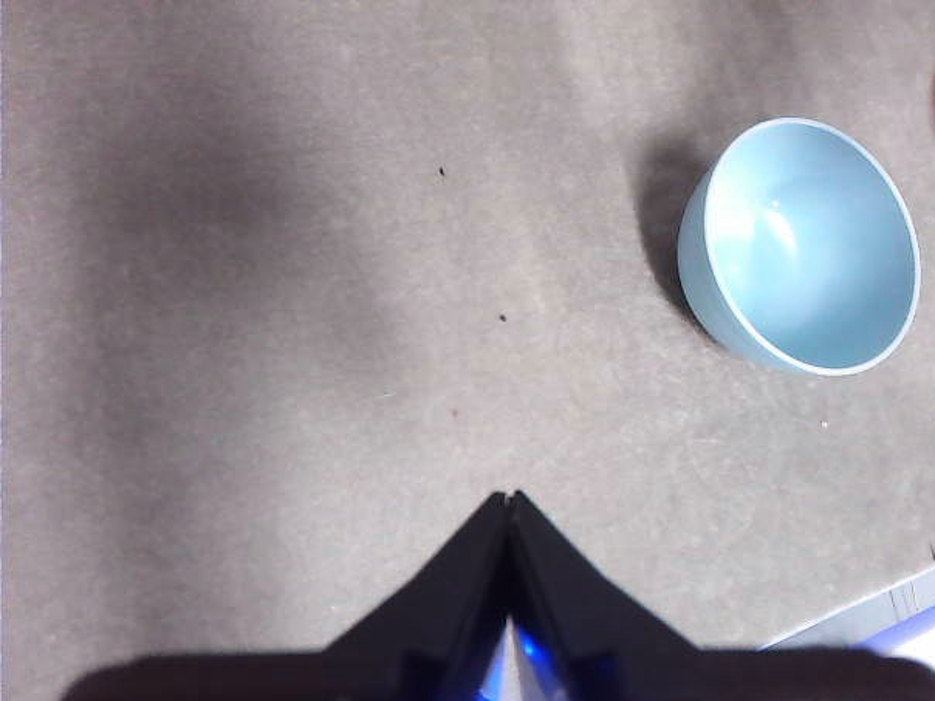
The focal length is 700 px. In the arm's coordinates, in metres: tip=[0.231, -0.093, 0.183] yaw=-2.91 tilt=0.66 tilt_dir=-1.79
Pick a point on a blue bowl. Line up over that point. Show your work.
Blue bowl: at (796, 239)
Spot straight below the gripper: (373, 539)
Offset right in the image: about 0.213 m
Offset up in the image: about 0.152 m
Image right, in the arm's axes = (cos(yaw), sin(yaw)) = (cos(-2.91), sin(-2.91)) = (-0.973, -0.230)
Image up, in the arm's axes = (-sin(yaw), cos(yaw)) = (0.230, -0.973)
Move = offset right * image right + offset up * image up = 0.213 * (-0.973, -0.230) + 0.152 * (0.230, -0.973) = (-0.172, -0.197) m
Goal = tip + move = (0.231, -0.093) + (-0.172, -0.197) = (0.059, -0.290) m
Distance to move = sqrt((-0.172)^2 + (-0.197)^2) = 0.262 m
Already lined up (within 0.02 m)? 0.262 >= 0.02, so no
